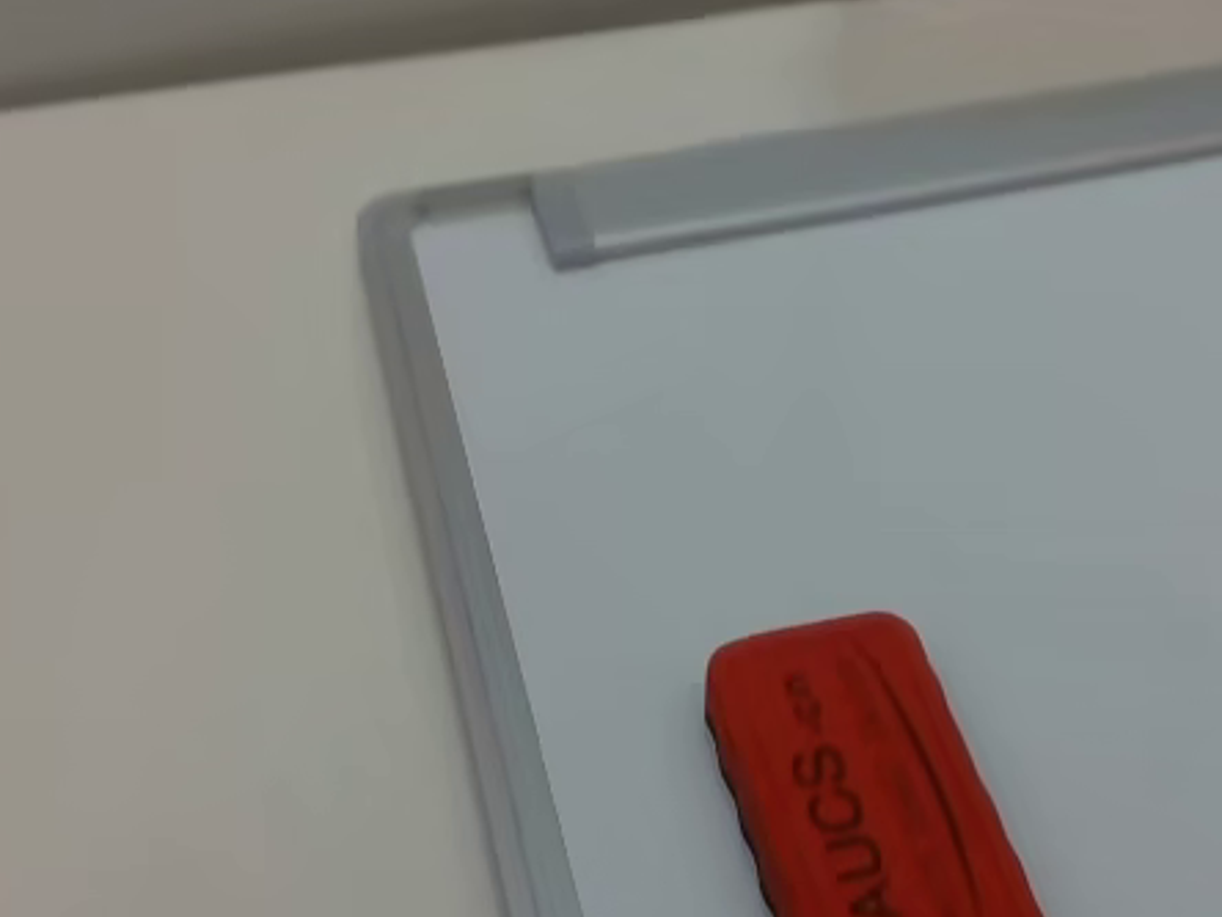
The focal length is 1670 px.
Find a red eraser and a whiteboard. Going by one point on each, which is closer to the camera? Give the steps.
Red eraser: pixel (890, 874), depth ~ 39.0 cm
Whiteboard: pixel (1204, 450), depth ~ 50.4 cm
Depths: 39.0 < 50.4
Answer: red eraser
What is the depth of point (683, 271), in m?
0.554
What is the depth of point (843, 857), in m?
0.393
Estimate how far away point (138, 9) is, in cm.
61.5
